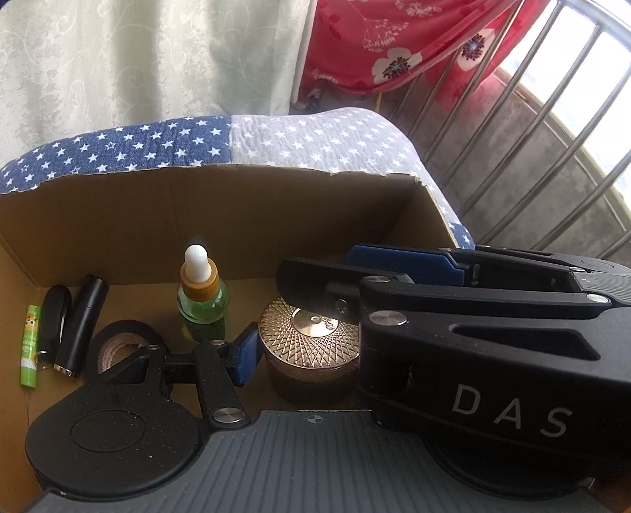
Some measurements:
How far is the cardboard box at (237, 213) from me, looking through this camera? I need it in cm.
16.2 centimetres.
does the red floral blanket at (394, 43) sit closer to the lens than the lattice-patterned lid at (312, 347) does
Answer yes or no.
No.
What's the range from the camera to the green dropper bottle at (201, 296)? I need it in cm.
14.1 centimetres.
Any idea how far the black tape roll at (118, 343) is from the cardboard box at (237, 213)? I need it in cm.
12.0 centimetres.
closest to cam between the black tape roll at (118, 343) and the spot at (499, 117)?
The black tape roll at (118, 343).
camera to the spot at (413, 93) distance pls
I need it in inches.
43.3 inches.
